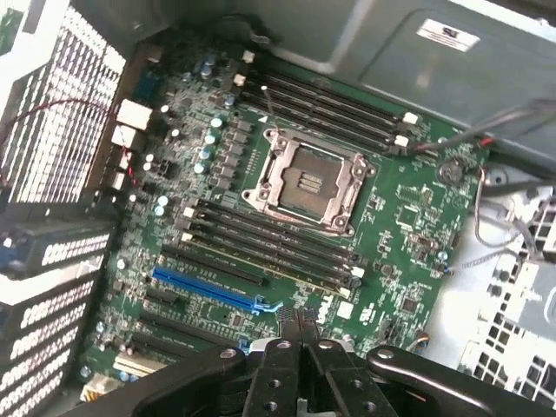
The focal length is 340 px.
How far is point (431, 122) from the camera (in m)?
0.30
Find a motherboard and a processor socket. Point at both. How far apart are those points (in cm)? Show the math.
Motherboard: at (279, 195), depth ≈ 29.4 cm
Processor socket: at (309, 182), depth ≈ 29.7 cm
Offset across the image ≈ 2.8 cm
Depth offset = 29.7 − 29.4 = 0.3 cm
Straight-line distance = √(offset across the image² + depth offset²) = √(2.8² + 0.3²) = 2.8 cm
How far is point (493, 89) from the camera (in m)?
0.23
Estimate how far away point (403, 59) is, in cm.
23.2
